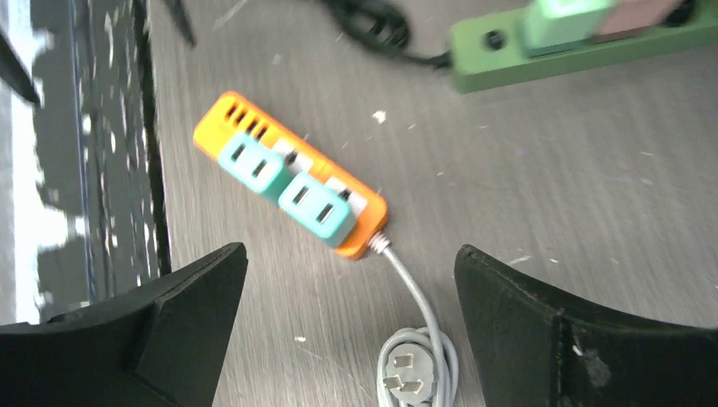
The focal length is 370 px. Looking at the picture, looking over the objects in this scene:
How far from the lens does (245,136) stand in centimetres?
22.6

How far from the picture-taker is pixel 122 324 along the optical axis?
7.2 centimetres

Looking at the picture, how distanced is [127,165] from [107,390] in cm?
30.0

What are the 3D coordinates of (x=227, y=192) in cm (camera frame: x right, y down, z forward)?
(-10.5, -1.2, 30.2)

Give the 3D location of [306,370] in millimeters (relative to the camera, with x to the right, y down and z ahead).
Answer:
(-35, 119, 269)

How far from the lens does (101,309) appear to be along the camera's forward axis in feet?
0.273

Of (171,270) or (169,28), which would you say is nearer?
(171,270)

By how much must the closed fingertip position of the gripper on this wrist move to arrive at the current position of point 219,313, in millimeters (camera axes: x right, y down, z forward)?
(-42, 17, -28)

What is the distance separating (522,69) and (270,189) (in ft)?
0.676

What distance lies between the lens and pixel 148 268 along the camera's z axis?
0.297 m

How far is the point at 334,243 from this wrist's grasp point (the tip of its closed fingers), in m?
0.078

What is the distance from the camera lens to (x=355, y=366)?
0.266 meters

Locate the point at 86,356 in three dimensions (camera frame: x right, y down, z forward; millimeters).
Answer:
(-46, 25, 62)

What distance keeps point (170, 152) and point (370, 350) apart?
0.767 ft

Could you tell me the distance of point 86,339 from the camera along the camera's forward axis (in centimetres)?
6.2

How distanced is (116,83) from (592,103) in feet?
1.342

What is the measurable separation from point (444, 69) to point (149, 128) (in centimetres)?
26.1

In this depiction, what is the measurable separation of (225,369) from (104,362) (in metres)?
0.235

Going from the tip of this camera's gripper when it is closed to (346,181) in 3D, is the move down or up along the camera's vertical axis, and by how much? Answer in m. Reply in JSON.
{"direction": "up", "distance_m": 0.037}

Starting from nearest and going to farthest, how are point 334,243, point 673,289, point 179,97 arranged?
1. point 334,243
2. point 673,289
3. point 179,97

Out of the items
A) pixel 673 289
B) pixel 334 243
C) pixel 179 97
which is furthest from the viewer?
pixel 179 97

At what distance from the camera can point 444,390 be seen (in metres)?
0.253

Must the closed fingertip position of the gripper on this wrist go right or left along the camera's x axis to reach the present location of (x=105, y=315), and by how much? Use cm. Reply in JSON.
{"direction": "left", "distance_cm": 5.0}

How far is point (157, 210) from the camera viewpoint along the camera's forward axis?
0.307 meters

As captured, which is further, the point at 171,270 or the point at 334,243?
the point at 171,270

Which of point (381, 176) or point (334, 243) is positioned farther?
point (381, 176)

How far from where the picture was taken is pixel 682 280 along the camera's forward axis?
0.832ft
